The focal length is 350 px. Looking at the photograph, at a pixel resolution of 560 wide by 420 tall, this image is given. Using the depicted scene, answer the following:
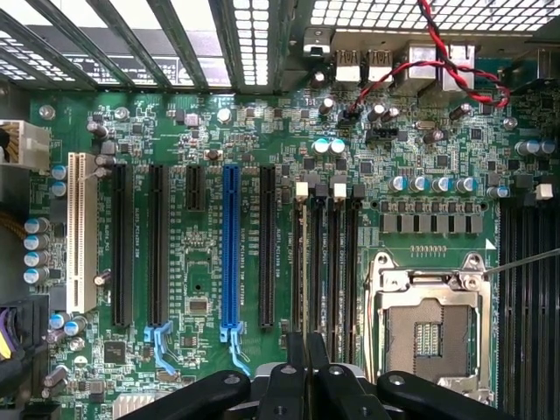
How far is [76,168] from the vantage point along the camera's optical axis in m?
0.183

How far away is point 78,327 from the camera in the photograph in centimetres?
18.9

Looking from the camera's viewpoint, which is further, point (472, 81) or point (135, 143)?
point (135, 143)

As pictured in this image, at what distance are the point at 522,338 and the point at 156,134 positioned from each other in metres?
0.250

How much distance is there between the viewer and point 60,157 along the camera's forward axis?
19.5 cm

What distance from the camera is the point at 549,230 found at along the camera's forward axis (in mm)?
204

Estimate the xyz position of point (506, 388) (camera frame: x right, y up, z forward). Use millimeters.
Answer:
(137, -105, 205)

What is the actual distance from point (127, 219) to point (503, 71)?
0.770ft

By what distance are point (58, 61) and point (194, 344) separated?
162 millimetres

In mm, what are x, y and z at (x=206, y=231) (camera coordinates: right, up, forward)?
(-42, -10, 200)

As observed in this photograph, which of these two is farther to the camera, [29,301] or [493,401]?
[493,401]

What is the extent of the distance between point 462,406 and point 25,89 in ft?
0.816

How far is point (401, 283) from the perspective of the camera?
20.1cm

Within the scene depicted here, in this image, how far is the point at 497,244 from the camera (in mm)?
207

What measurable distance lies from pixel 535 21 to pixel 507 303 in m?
0.152

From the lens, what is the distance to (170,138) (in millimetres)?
199

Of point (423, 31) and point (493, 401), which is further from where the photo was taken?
point (493, 401)

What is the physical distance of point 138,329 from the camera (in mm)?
198

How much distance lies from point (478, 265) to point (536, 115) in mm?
99

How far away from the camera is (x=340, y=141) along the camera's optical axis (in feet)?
0.640

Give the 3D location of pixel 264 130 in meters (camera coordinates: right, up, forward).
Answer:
(-0.009, 0.049, 0.202)
